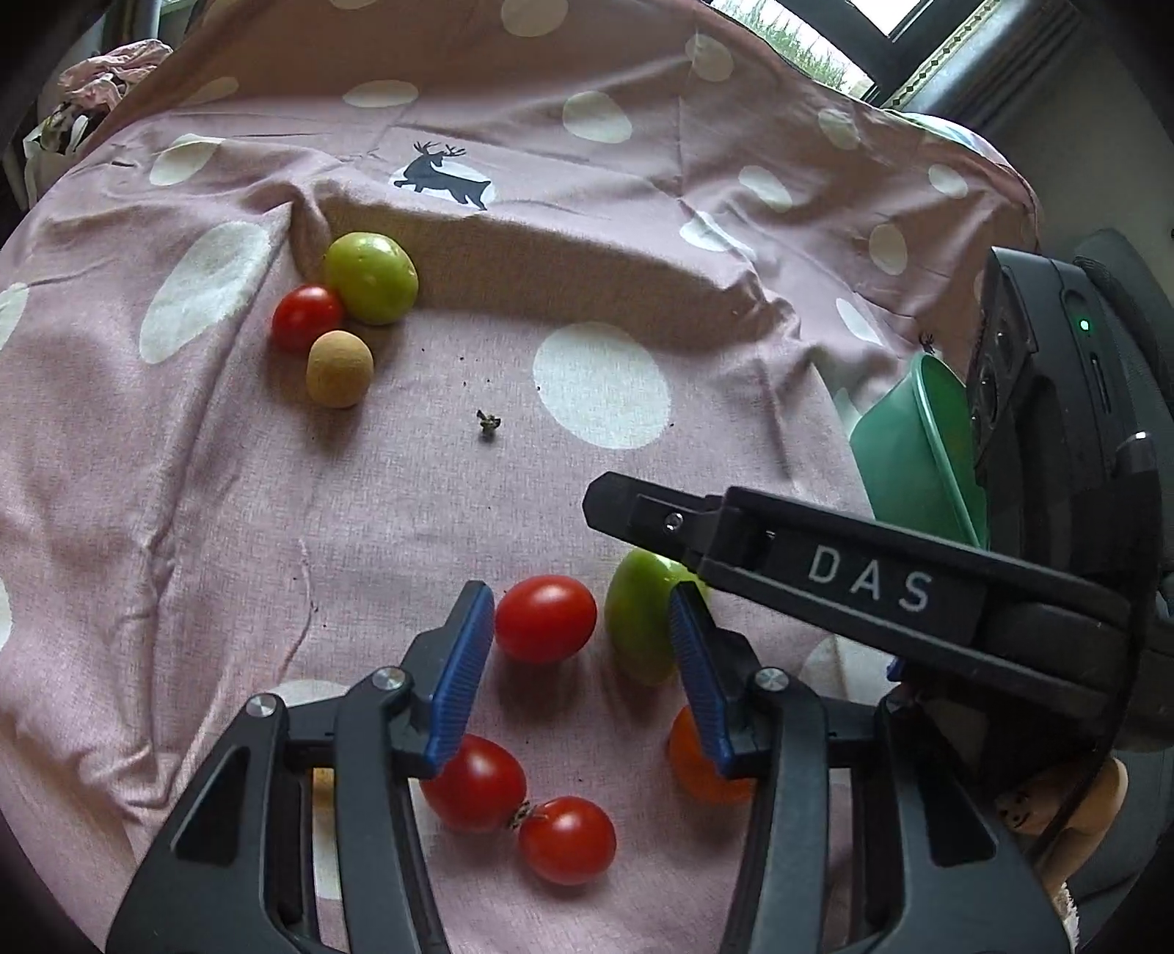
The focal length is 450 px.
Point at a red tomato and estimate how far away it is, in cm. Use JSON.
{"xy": [544, 621], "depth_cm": 11.9}
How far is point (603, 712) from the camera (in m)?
0.133
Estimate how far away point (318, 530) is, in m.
0.123
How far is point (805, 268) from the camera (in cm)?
37.3
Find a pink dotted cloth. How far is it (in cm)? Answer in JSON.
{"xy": [706, 256], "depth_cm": 24.6}
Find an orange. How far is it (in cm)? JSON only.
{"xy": [695, 770], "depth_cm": 11.0}
